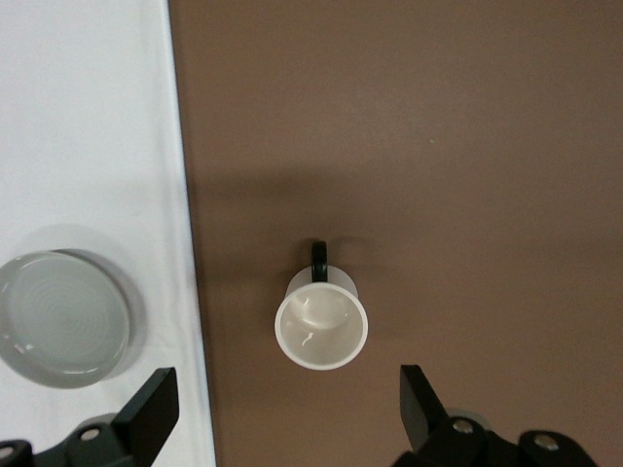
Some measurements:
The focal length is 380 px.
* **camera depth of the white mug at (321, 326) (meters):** 0.472
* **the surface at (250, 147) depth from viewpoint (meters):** 0.437
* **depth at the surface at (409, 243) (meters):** 0.451
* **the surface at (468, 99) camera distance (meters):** 0.414
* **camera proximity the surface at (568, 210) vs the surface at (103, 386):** surface at (568, 210)
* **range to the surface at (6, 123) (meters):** 0.443
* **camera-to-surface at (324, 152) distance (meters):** 0.434
